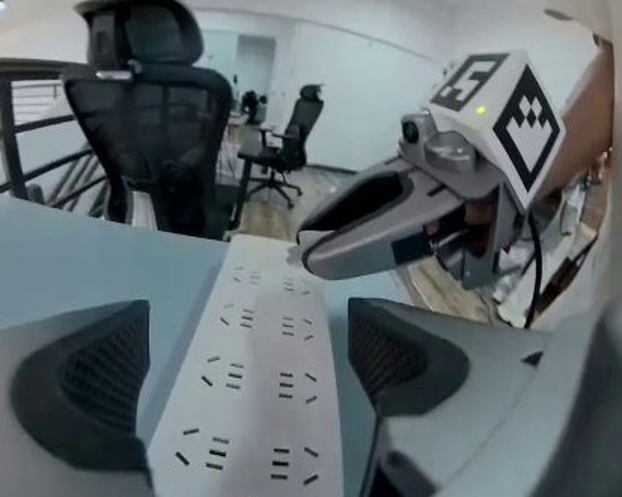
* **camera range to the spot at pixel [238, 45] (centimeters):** 313.2
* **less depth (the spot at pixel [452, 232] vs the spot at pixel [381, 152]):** spot at pixel [452, 232]
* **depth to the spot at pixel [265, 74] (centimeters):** 363.3
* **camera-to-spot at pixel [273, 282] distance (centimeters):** 19.5
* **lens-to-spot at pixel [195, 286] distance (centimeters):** 19.6
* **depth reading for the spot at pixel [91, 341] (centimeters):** 4.2
